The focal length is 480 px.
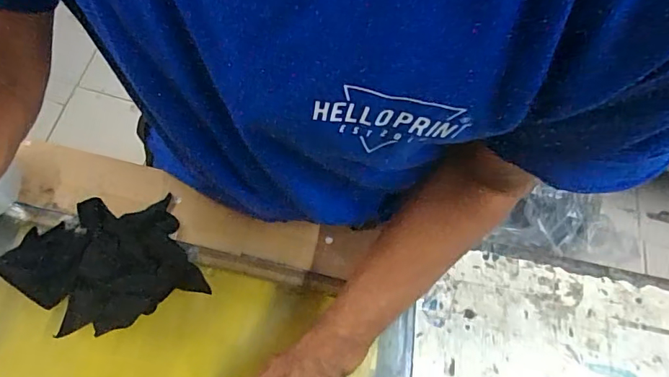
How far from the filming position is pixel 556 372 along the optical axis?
550mm

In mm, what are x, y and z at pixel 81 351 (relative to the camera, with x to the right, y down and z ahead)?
(-273, 176, 487)

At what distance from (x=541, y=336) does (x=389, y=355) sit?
0.169 meters

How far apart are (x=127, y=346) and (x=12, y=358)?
11.6 centimetres

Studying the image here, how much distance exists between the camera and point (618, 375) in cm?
56.2

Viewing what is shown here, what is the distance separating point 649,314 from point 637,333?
2.7 cm

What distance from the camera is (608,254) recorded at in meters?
1.404

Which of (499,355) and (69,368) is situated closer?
(69,368)

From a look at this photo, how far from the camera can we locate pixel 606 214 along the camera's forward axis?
1.433 metres

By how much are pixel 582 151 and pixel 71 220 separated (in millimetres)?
467

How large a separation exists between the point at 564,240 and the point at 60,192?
45.95 inches

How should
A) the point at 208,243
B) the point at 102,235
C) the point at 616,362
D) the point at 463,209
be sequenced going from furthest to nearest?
the point at 616,362 > the point at 208,243 > the point at 102,235 > the point at 463,209

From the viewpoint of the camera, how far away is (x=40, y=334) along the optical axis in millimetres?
478

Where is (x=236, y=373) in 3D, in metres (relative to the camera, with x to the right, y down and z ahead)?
(-0.107, 0.196, 0.508)

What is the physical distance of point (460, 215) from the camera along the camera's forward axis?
0.416m

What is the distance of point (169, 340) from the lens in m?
0.520

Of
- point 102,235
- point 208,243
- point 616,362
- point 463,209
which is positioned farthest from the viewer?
point 616,362

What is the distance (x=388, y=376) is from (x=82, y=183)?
0.387 meters

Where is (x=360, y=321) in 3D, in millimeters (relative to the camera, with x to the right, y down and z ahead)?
(20, 117, 438)

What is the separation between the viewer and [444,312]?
548 mm

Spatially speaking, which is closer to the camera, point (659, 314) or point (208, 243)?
point (208, 243)

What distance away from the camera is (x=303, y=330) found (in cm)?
51.3
